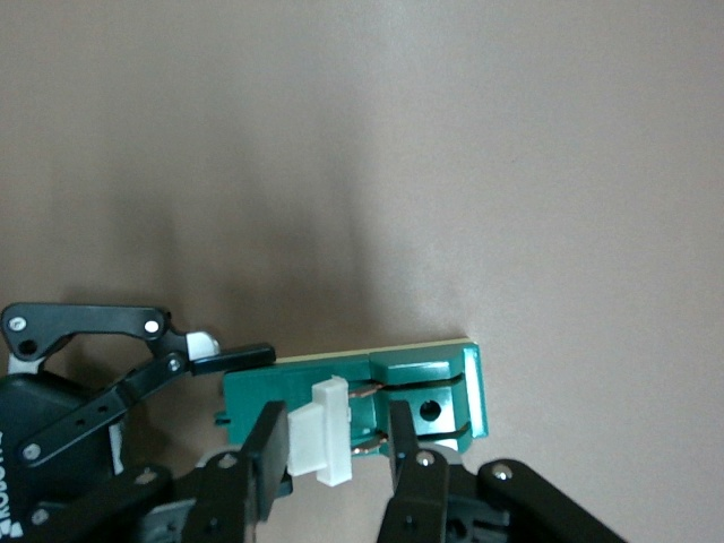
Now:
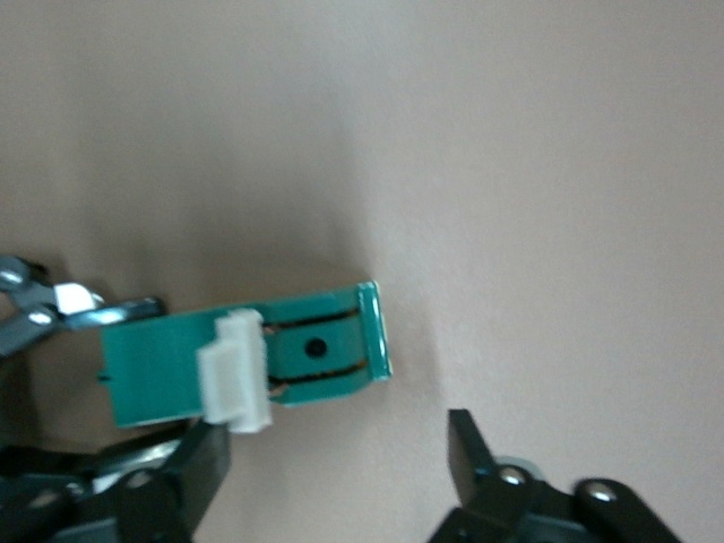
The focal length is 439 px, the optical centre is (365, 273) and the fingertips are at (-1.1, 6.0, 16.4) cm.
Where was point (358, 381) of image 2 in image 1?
[465, 444]
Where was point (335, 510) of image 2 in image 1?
out of view
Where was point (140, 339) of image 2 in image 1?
[259, 387]
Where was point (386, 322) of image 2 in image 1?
[484, 382]
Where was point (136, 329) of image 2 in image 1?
[255, 377]
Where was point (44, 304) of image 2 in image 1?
[175, 351]
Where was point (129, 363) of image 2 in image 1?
[247, 409]
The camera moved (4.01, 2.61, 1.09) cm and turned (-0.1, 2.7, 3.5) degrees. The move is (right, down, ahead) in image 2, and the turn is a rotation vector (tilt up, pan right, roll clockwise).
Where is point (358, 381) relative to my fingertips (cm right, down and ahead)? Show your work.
In image 1: (465, 444)
Lens distortion: small
Corrected for the turn = (465, 444) rotated by (0.1, -2.7, -3.5) degrees = (453, 436)
Parallax in x = 453 - 358 = 95 px
Pixels from centre = 453 - 365 = 88 px
Depth = (focal length × move right - pixels from centre × move ahead) / parallax = (439 × 4.01 - 88 × 1.09) / 95 = (1760.39 - 95.92) / 95 = 1664.47 / 95 = 17.5 cm
Right of the camera = (x - centre x) × depth / focal length = (358 - 365) × 17.5 / 439 = -0.3 cm
Down from the camera = (y - centre y) × depth / focal length = (381 - 273) × 17.5 / 439 = 4.3 cm
Offset = (right, down, depth) - fingertips = (-0.3, 4.3, 17.5) - (-1.1, 6.0, 16.4) = (0.8, -1.7, 1.1) cm
Would closing now pinch that exact spot? maybe
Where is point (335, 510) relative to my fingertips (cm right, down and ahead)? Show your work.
In image 1: out of view, so can't triangulate
Depth by eye ≈ 21.3 cm
Right of the camera = (x - centre x) × depth / focal length = (335 - 365) × 21.3 / 439 = -1.5 cm
Down from the camera = (y - centre y) × depth / focal length = (510 - 273) × 21.3 / 439 = 11.5 cm
Offset = (right, down, depth) - fingertips = (-1.5, 11.5, 21.3) - (-1.1, 6.0, 16.4) = (-0.4, 5.5, 4.9) cm
Would closing now pinch that exact spot? no
